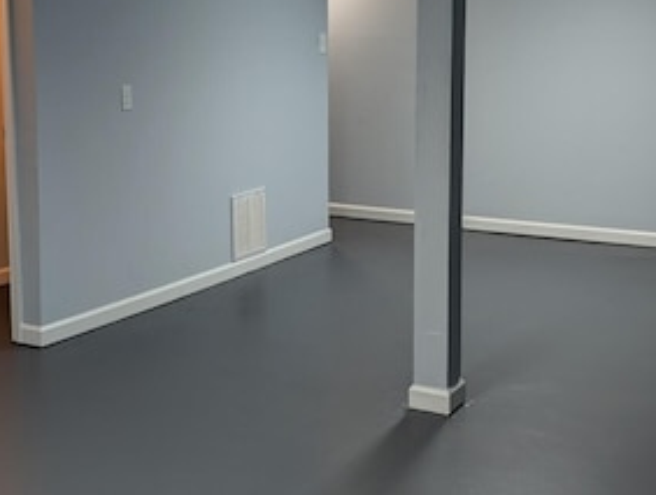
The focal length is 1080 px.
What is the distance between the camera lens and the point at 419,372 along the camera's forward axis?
4.32 m

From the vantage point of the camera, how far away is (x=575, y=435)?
4.11 m

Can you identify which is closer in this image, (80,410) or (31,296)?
(80,410)

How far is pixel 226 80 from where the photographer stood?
20.5ft

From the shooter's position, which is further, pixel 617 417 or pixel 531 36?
pixel 531 36

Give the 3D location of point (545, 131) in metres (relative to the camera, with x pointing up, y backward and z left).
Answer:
(0.81, -7.66, -1.49)

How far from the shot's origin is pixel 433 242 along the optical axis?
4175 mm

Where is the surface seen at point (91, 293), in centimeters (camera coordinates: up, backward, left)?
(-23, -528, 117)

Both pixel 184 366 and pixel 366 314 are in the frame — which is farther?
pixel 366 314

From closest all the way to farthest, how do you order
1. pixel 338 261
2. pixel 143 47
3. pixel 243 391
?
pixel 243 391, pixel 143 47, pixel 338 261

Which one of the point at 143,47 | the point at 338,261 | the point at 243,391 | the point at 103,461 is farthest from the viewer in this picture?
the point at 338,261

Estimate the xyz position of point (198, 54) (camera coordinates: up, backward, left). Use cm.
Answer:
(108, -595, 72)

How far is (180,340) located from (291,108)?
2.31 meters

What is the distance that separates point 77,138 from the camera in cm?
510

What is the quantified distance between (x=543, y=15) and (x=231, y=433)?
4.57 metres

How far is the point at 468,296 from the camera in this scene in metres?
6.06

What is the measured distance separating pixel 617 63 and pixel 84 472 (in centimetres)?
505

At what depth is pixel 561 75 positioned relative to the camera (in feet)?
24.8

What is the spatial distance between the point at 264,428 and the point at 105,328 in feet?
4.96

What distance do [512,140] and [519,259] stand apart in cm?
110

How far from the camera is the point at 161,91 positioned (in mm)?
5666

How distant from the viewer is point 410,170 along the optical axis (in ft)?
26.9

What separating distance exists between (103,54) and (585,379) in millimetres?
2683
